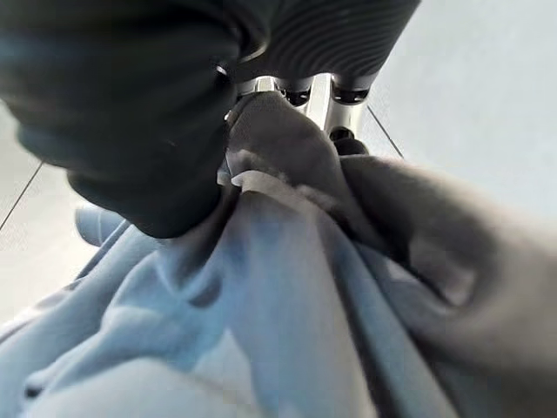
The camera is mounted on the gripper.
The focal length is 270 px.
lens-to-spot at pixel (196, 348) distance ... 2.6 in.
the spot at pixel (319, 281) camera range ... 2.7 in.
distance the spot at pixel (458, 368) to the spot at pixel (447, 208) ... 1.6 in.
